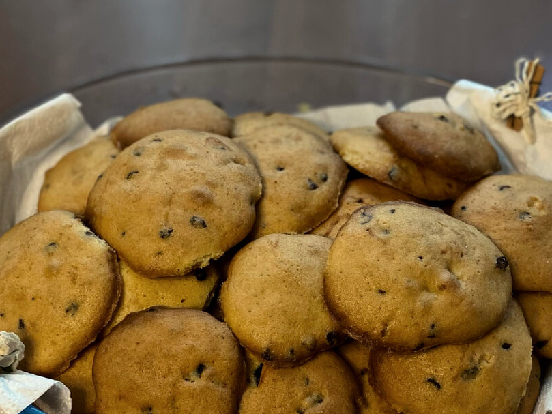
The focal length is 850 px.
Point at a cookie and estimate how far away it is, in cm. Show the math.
Position in the image: (413, 278)
Endpoints: (327, 265), (510, 292)
Size in pixels = √((510 - 327)² + (292 - 265)²) = 185 px
Physical size ≈ 7.5 cm
Distance = focal length · physical size / size in pixels = 850 · 7.5 / 185 = 34.5 cm
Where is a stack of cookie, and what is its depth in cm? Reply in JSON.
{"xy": [293, 286], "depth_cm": 35.5}
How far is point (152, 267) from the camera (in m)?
0.36
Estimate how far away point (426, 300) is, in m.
0.34
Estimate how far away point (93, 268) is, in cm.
36.8
